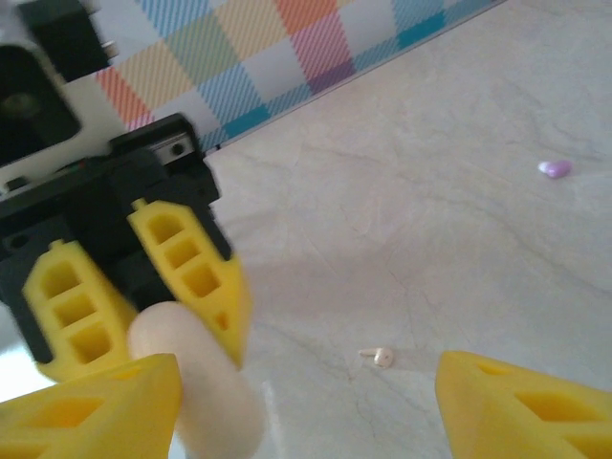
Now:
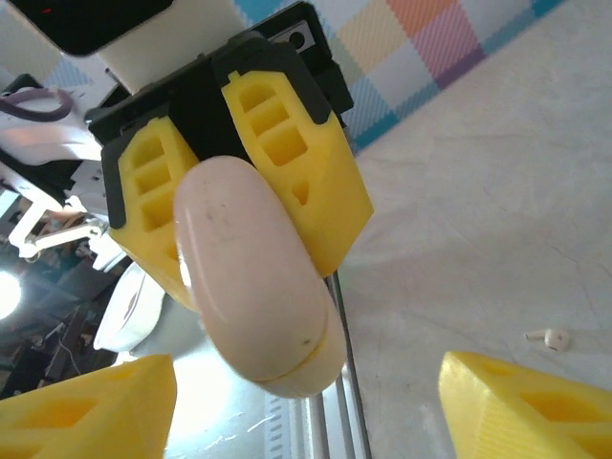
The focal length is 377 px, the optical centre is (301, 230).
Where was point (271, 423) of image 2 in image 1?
hidden
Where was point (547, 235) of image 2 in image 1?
[386, 260]
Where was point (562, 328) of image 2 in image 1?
[389, 348]
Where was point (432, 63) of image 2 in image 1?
[308, 66]
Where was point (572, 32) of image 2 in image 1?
[424, 74]
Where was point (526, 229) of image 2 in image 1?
[371, 251]
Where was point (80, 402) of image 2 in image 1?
on the gripper
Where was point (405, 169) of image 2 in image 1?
[271, 172]
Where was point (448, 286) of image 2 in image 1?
[299, 299]
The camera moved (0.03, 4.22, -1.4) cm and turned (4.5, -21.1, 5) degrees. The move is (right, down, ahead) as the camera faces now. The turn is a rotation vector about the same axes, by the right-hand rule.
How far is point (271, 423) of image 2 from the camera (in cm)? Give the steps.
Match in image 1: hidden, so can't triangulate
Depth ≈ 44.6 cm
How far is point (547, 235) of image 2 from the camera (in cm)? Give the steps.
Match in image 1: (386, 260)
Lens distortion: small
Corrected for the turn = (386, 260) rotated by (-4.5, 21.1, -5) degrees = (560, 283)
Parallax in y = 283 − 235 = 48 px
Pixels from centre = 283 − 230 = 53 px
Depth = (focal length × move down − pixels from centre × move ahead) ÷ parallax = (377 × 4.22 − 53 × (-1.4)) ÷ 48 = (1590.94 − (-74.2)) ÷ 48 = 1665.14 ÷ 48 = 34.7 cm
